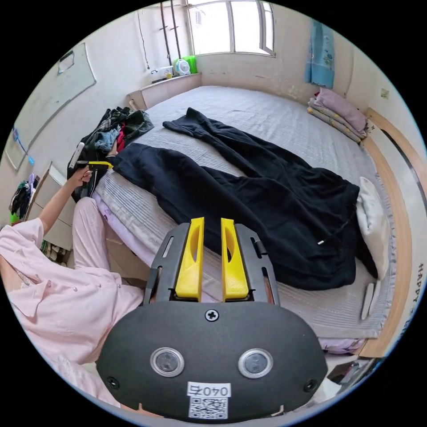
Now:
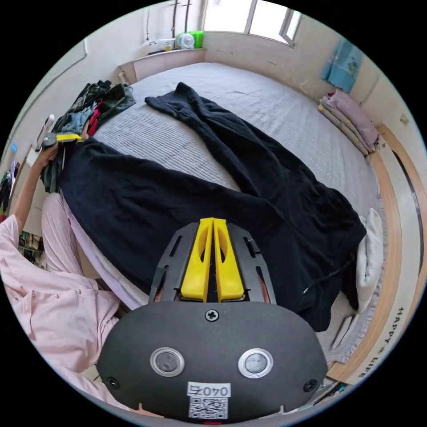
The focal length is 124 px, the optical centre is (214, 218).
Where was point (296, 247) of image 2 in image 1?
[302, 213]
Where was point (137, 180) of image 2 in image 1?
[172, 178]
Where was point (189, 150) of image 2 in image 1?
[208, 157]
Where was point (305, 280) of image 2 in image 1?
[317, 239]
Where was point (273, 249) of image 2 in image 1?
[283, 214]
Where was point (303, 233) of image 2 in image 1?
[305, 203]
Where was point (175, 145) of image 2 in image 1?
[197, 155]
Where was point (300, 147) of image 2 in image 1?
[293, 145]
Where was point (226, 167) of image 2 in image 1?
[237, 165]
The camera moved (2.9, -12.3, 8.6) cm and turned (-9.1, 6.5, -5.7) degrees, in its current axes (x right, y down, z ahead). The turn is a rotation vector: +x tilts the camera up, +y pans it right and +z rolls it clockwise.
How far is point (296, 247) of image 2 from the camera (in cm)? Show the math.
Same point in image 1: (302, 213)
Lens distortion: too large to triangulate
Depth ≈ 27.4 cm
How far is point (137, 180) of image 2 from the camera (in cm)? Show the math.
Same point in image 1: (172, 178)
Lens distortion: too large to triangulate
Depth ≈ 29.4 cm
